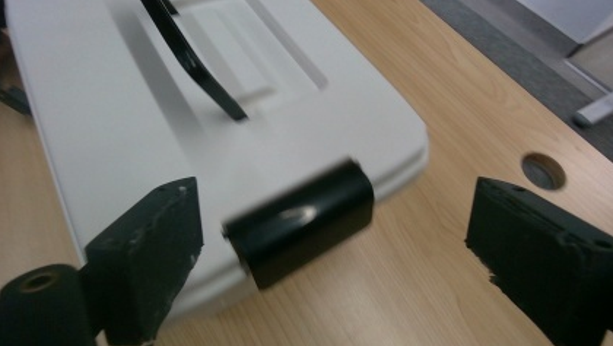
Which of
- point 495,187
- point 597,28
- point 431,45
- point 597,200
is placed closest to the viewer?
point 495,187

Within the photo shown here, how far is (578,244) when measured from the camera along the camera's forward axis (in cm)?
6.2

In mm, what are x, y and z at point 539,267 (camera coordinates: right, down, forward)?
(51, 21, 69)

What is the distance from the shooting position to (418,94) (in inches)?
14.95

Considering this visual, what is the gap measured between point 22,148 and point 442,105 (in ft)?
1.46

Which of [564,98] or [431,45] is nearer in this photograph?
[431,45]

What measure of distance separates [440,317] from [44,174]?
375 mm

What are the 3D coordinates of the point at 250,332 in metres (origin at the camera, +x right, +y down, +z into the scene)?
(-0.043, 0.123, 0.242)

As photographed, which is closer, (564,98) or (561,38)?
(564,98)

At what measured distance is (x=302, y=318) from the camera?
250mm

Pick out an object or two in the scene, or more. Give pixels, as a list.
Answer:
- white lid (129, 123)

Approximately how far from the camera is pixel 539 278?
0.07 metres

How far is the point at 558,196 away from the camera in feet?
1.07

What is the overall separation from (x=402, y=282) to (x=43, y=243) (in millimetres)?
304

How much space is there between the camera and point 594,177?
1.122 ft

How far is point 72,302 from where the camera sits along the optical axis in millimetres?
52

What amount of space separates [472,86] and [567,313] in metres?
0.39

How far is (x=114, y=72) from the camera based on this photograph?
0.699 ft
